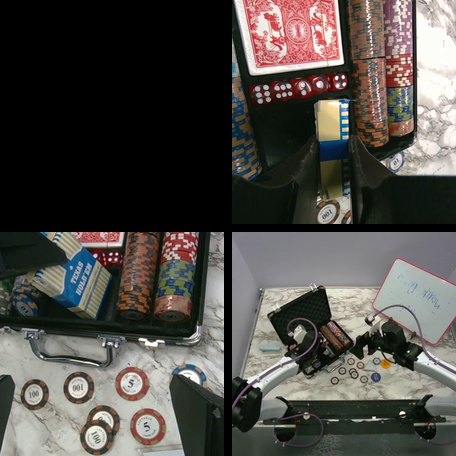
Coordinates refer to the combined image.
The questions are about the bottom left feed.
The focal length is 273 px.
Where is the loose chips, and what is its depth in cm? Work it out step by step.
Location: (131, 383)
Edge pixels: (132, 366), (132, 400)
Span in pixels = 400 - 366 = 34 px
Real span ≈ 4.0 cm
Distance = focal length * real span / span in pixels = 273 * 4.0 / 34 = 32.1 cm
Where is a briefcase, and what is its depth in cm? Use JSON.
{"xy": [55, 322], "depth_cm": 32.9}
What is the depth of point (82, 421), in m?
0.330
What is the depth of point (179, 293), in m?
0.285
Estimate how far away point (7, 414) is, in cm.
14.1
